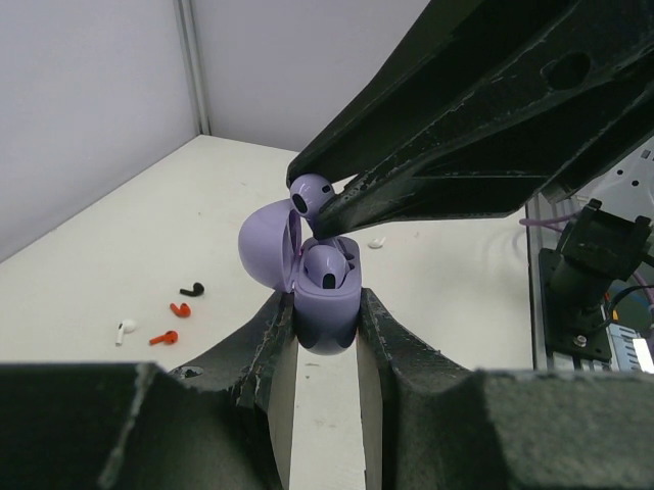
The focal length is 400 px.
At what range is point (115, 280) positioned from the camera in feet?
1.75

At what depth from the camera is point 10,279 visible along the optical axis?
0.53 meters

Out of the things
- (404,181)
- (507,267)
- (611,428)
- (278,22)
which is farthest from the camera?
(278,22)

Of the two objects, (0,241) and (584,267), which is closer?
(584,267)

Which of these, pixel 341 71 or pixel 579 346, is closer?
pixel 579 346

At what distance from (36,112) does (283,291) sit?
64.6 cm

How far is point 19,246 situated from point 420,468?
2.363ft

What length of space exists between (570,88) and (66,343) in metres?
0.52

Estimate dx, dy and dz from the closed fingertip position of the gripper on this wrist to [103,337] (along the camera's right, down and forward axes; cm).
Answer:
(-25.9, 8.5, 31.1)

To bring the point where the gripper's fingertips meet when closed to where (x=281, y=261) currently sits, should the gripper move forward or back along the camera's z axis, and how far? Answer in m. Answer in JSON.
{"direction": "back", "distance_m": 0.033}

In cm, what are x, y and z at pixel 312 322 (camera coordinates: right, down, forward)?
(-0.4, 2.2, 11.9)

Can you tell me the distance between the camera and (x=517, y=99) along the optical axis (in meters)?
0.10

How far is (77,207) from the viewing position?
675 millimetres

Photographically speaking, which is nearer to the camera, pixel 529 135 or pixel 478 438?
pixel 478 438

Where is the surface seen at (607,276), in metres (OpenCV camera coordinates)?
(0.331, 0.032, 0.468)

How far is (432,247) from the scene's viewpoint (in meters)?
0.61

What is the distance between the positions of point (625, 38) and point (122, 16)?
0.80m

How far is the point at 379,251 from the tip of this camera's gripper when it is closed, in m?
0.46

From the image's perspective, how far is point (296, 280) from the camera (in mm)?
122

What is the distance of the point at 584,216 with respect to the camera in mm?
444

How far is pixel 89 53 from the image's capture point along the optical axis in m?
0.63

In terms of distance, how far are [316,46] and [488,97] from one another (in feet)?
2.46

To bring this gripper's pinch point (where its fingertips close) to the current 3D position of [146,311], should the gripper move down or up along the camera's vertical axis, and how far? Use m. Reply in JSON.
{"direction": "down", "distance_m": 0.060}

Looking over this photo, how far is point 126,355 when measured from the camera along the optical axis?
441mm

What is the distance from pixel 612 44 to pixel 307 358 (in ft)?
1.33

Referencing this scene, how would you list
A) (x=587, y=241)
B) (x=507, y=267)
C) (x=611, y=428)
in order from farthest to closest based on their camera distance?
(x=507, y=267) → (x=587, y=241) → (x=611, y=428)

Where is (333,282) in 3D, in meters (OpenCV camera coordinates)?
(0.002, 0.010, 0.120)
